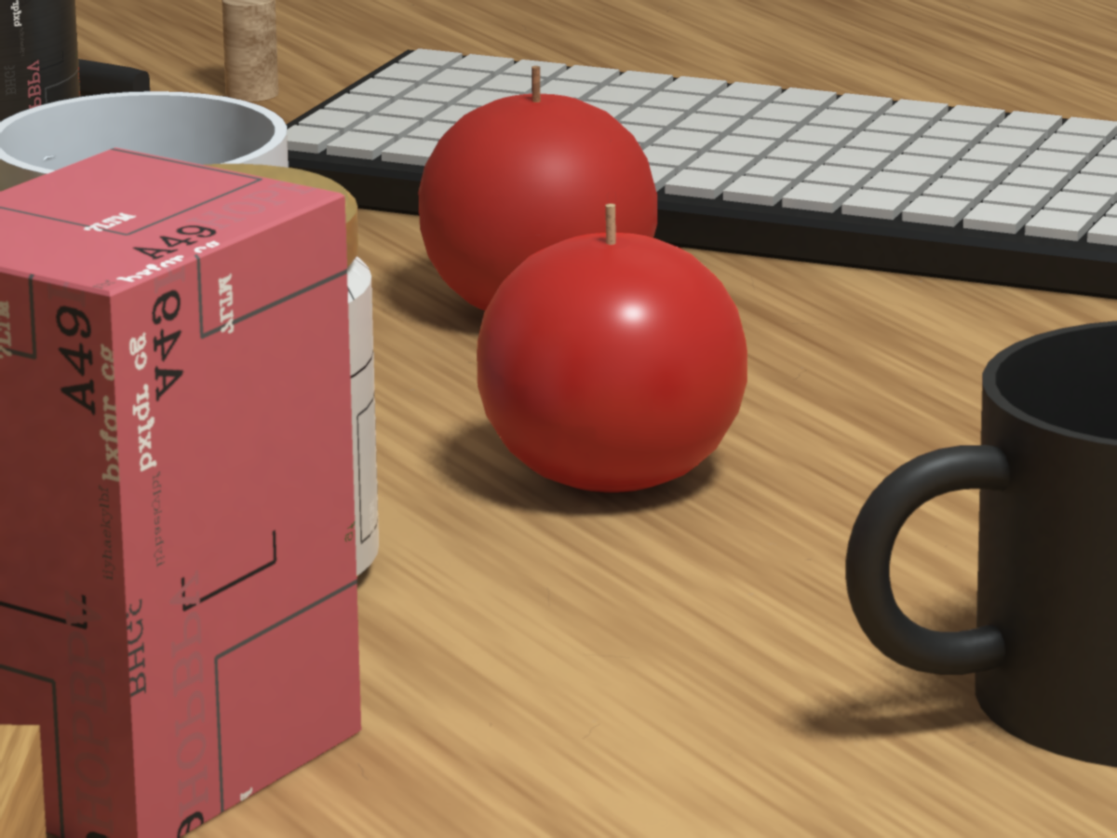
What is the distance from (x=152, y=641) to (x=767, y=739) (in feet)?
0.497

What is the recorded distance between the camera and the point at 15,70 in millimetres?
1362

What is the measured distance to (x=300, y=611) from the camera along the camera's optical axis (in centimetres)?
96.9

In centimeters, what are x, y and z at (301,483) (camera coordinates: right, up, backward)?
(-5.7, -1.4, -96.0)

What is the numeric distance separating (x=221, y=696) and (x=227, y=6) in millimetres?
554

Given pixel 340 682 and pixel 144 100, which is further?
pixel 144 100

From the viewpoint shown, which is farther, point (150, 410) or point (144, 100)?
point (144, 100)

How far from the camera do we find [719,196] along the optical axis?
1.325 m

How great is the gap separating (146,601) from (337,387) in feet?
0.240

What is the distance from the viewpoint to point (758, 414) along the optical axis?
1.188 metres

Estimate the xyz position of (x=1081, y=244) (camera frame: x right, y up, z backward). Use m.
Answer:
(0.153, 0.051, -1.278)

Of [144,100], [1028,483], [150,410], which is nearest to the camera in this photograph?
[150,410]

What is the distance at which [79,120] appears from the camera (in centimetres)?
116.2

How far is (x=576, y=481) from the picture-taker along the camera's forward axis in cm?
112.1

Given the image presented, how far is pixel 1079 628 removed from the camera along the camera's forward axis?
96.9 cm

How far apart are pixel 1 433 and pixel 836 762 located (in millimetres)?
203

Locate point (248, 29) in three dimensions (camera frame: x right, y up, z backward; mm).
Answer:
(-104, 131, -1466)

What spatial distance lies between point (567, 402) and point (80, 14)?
53.1cm

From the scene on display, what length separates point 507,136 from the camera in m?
1.233

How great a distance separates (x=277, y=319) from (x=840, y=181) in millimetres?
417

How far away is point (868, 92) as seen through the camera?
147.7 cm

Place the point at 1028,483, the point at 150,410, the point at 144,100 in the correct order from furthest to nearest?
the point at 144,100, the point at 1028,483, the point at 150,410
